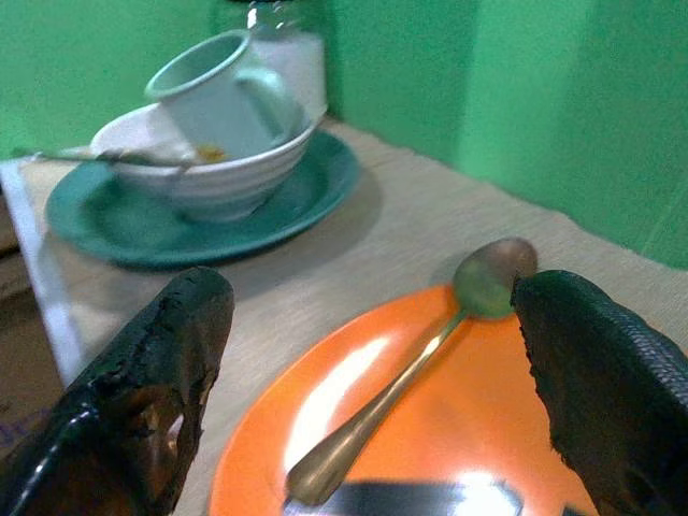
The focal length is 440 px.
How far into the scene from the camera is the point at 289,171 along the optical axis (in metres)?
0.29

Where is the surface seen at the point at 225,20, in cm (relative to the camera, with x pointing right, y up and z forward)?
(-12.7, 24.6, 46.0)

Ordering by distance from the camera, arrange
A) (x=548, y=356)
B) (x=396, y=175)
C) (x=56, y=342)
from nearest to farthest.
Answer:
(x=548, y=356)
(x=56, y=342)
(x=396, y=175)

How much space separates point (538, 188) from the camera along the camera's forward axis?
0.33 meters

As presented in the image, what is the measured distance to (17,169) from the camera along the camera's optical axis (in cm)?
42.2

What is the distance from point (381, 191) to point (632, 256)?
18.7 centimetres

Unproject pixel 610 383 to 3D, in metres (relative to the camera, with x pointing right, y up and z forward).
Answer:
(0.041, -0.020, 0.067)

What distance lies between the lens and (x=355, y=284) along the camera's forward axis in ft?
0.91

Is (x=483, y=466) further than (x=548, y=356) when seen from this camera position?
Yes

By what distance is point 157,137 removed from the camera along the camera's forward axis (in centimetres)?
33.6

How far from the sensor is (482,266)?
0.24m

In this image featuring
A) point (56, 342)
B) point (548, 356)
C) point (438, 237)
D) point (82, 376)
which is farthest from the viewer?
point (438, 237)

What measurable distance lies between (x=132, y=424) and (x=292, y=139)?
25.3cm

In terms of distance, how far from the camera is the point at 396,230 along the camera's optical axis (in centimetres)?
32.4

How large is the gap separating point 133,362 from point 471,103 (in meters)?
0.34

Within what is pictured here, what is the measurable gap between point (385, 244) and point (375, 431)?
0.15m

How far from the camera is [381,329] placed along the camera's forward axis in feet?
0.76

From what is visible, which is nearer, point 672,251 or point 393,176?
point 672,251

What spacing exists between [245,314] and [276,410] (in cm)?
7.9

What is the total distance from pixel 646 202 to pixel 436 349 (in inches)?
6.68

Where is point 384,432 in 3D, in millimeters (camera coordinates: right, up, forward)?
(17, -79, 191)

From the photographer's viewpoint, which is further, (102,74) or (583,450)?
(102,74)

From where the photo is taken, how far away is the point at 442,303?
0.24m
